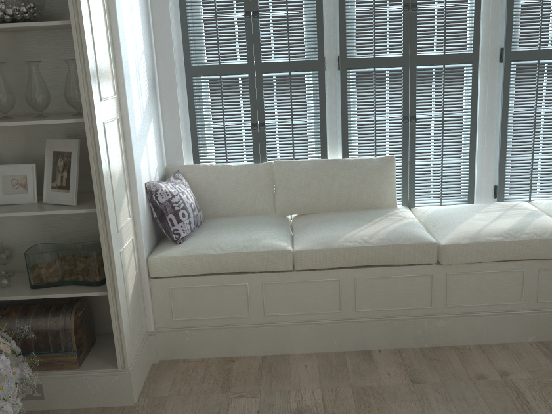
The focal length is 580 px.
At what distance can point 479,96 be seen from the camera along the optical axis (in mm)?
3690

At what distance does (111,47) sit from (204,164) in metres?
1.09

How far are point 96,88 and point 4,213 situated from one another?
0.72 meters

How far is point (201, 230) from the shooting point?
11.3ft

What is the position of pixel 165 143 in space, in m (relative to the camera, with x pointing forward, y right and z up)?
(3.74, -0.70, 0.41)

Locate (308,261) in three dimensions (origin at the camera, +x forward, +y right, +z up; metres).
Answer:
(3.11, 0.17, -0.29)

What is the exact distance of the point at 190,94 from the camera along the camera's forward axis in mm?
3641

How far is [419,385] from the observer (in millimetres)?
2880

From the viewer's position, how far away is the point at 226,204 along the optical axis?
3665mm

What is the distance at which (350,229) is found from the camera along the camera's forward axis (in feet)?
10.8

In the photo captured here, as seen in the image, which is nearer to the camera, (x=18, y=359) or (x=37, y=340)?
(x=18, y=359)

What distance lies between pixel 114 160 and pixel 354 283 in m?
1.40

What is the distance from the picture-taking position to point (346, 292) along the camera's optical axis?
317 centimetres

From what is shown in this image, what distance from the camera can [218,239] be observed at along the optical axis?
128 inches

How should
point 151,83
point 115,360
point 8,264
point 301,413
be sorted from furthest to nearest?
1. point 151,83
2. point 8,264
3. point 115,360
4. point 301,413

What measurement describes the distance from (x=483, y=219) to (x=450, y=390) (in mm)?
1038

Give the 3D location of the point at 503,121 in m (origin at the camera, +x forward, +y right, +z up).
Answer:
(3.67, 1.45, 0.54)

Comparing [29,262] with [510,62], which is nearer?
[29,262]

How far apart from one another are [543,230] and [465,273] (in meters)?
0.48

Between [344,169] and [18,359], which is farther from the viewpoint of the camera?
[344,169]

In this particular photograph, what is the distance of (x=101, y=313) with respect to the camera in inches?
125

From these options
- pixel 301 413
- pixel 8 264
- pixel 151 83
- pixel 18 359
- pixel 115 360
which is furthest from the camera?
pixel 151 83

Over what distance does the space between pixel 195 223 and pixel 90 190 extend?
68 centimetres
